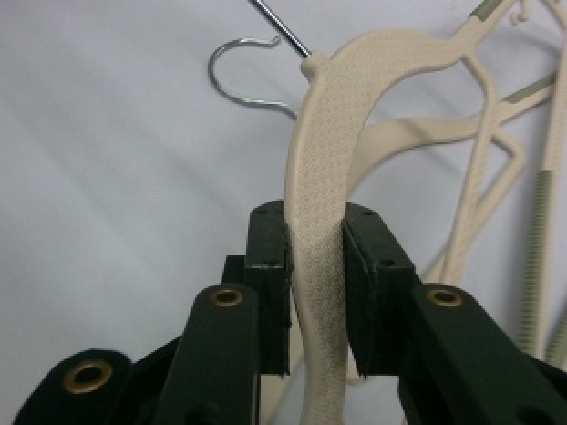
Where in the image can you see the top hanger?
[327,165]

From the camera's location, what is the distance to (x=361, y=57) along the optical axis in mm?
97

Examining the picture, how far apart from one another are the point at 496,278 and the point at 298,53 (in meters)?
0.146

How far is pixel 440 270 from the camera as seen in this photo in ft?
0.527

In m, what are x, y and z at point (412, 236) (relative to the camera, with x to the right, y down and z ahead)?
(0.054, 0.010, 0.167)

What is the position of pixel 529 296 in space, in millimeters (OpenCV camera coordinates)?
(100, 34, 162)

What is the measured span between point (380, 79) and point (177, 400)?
8.6 centimetres

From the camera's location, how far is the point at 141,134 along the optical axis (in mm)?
168

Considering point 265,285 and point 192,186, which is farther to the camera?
point 192,186

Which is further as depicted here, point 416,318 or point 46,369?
point 46,369

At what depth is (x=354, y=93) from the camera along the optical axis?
3.76 inches

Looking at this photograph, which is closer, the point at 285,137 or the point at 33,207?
the point at 33,207

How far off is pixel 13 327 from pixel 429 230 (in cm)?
15.7

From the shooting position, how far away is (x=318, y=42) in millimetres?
220

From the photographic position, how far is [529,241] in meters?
0.177

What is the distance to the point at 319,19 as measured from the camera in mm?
231

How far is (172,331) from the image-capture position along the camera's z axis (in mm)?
131

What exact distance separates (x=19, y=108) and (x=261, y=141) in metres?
0.103
